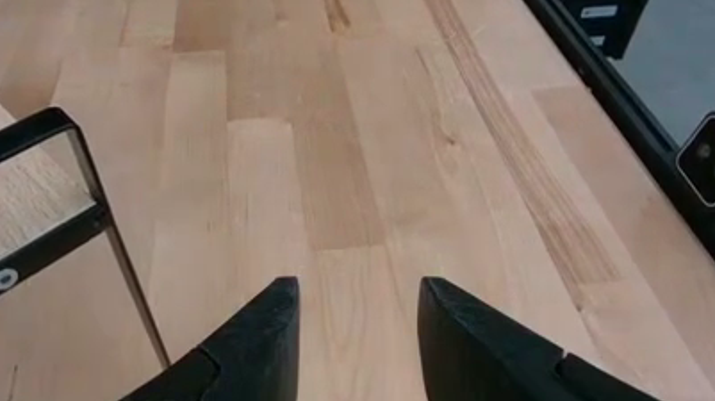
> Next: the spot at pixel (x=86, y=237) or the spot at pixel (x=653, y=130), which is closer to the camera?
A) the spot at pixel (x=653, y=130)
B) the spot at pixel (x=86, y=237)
B)
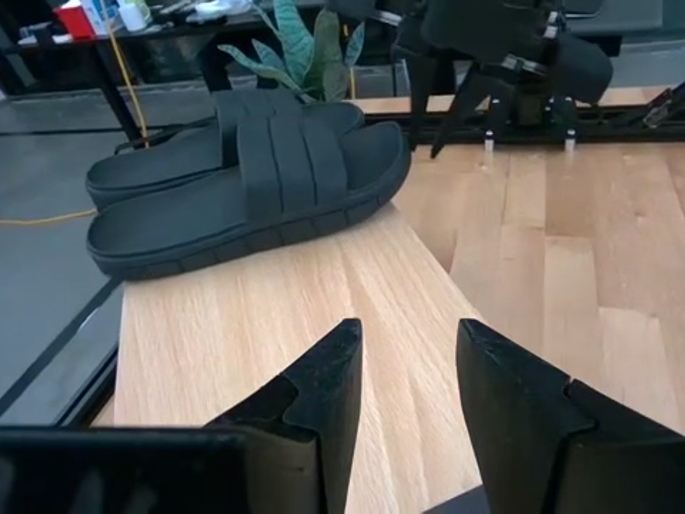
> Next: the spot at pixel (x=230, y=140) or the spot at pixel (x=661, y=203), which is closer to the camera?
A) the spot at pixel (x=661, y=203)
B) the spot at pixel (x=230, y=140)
B)
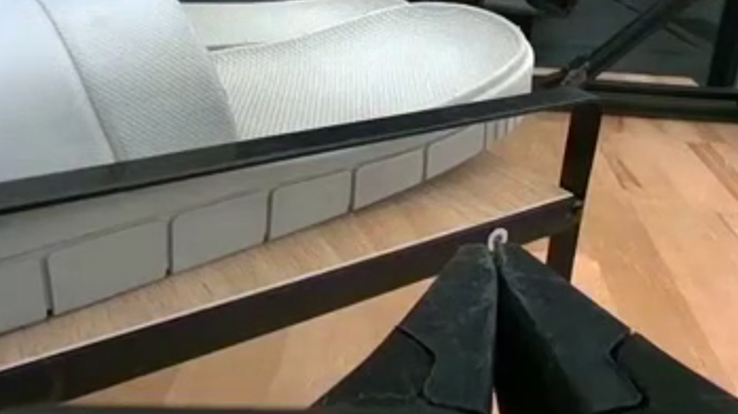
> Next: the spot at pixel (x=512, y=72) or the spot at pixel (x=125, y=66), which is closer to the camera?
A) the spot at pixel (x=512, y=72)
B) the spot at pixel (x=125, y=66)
B)
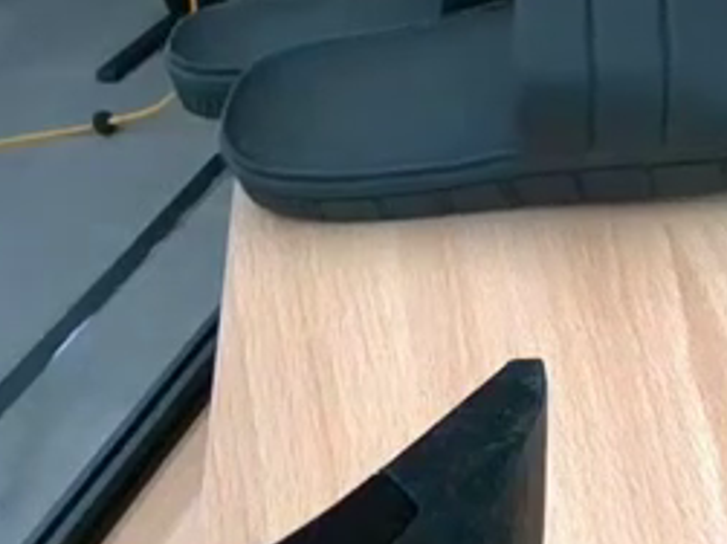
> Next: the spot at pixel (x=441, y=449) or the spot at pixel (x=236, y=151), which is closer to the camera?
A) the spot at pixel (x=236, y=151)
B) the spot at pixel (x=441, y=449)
B)
